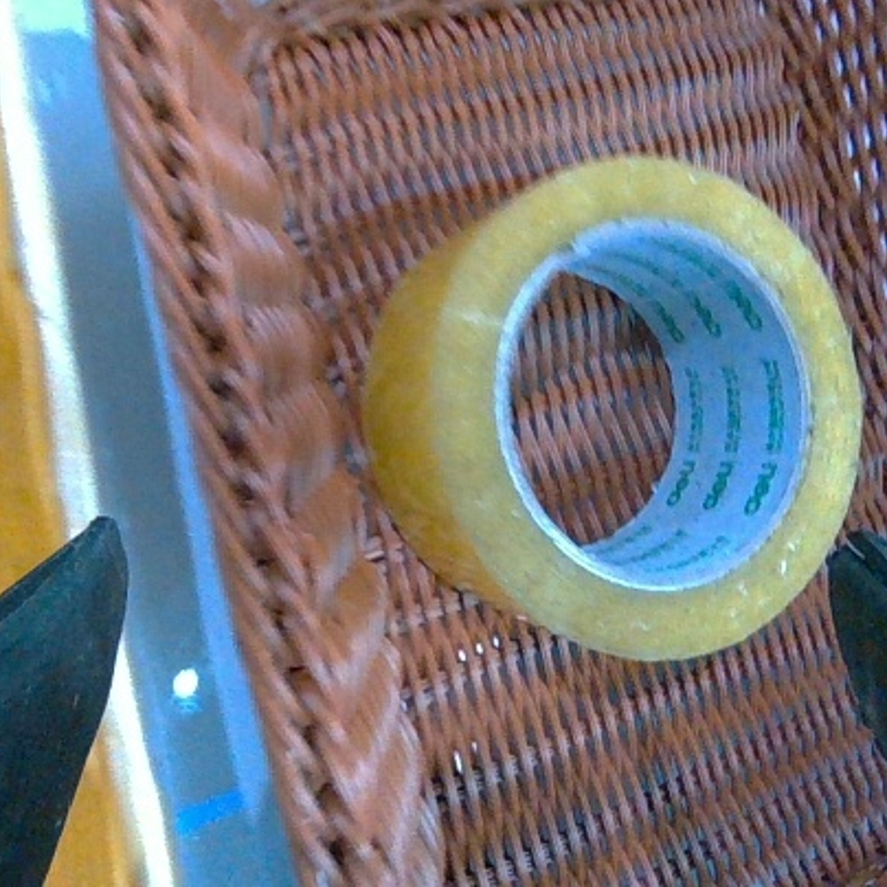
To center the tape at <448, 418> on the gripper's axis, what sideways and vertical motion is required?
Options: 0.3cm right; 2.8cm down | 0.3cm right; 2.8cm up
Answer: 0.3cm right; 2.8cm down
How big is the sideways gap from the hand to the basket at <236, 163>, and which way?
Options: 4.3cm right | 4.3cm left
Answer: 4.3cm left
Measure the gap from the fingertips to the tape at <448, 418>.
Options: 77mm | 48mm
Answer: 77mm
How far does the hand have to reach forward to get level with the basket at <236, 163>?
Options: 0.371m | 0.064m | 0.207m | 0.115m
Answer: 0.115m
